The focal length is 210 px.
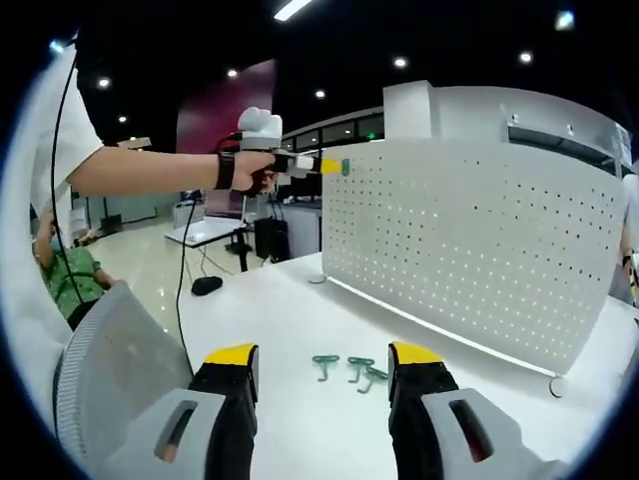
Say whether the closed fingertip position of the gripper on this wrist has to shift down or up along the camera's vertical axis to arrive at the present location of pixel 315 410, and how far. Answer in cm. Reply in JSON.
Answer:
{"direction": "down", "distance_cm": 16.3}

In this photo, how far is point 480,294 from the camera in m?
0.29

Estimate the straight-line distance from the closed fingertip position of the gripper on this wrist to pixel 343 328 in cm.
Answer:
29.6

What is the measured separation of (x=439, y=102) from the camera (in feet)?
6.66

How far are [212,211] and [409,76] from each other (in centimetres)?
314.8

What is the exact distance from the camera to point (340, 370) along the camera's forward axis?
29.5 centimetres

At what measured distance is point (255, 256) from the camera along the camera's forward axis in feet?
9.97

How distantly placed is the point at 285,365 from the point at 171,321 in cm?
177.2

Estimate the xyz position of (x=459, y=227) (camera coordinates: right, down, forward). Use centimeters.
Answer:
(23.7, -3.4, 31.0)

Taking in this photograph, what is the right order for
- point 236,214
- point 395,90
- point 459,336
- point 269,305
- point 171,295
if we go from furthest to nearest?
1. point 395,90
2. point 171,295
3. point 236,214
4. point 269,305
5. point 459,336

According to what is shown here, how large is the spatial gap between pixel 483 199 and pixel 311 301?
1.413ft

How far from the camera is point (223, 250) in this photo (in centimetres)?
324.4

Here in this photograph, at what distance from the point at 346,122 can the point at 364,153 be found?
165.69 inches

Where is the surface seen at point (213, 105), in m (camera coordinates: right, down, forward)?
(-0.456, -0.588, 0.641)

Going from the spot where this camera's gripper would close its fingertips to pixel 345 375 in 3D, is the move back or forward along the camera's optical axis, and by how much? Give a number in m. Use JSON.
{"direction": "forward", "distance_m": 0.157}

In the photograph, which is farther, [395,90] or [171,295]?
[395,90]

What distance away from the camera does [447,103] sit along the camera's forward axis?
195.0 centimetres

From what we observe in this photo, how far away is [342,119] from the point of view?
3.77 metres

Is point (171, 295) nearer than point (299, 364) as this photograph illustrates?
No

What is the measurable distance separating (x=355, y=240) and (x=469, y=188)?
0.29 m

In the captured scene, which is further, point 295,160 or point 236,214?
point 236,214

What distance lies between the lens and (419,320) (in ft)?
1.34

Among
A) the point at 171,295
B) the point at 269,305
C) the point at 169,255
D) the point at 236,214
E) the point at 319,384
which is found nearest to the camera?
the point at 319,384

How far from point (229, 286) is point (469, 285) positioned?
588 millimetres

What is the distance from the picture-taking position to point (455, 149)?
281mm

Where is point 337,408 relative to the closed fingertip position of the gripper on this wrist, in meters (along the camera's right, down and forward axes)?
(0.009, 0.163, 0.097)

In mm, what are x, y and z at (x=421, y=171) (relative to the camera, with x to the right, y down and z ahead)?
(183, -140, 343)
